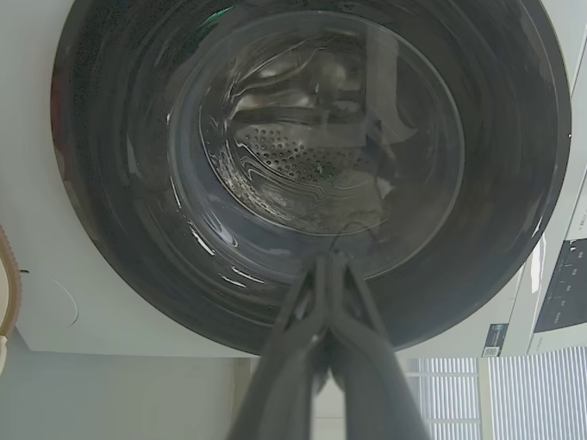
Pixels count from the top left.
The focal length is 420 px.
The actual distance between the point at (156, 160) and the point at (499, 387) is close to 1998 mm.
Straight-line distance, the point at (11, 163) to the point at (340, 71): 371 mm.
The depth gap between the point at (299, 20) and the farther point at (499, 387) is 1482 mm.
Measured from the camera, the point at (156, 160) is 455 mm away.
